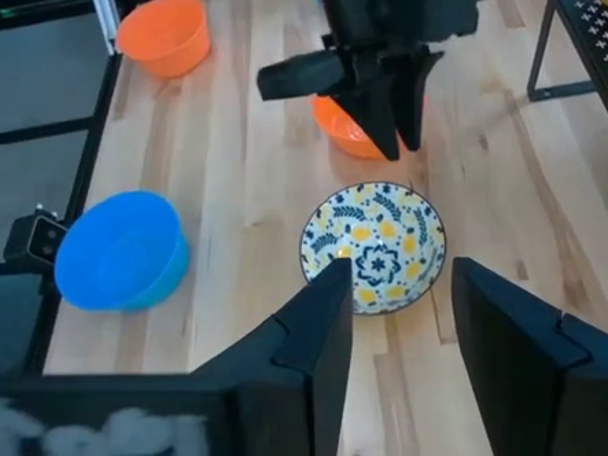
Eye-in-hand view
Input: If the right half of the photo were blacked out, could you still see the bright blue mini bowl near <122, 252>?
Output: yes
Input: If the bright blue mini bowl near <122, 252> were pushed sideways toward the image's middle, would it go right or left?
Output: right
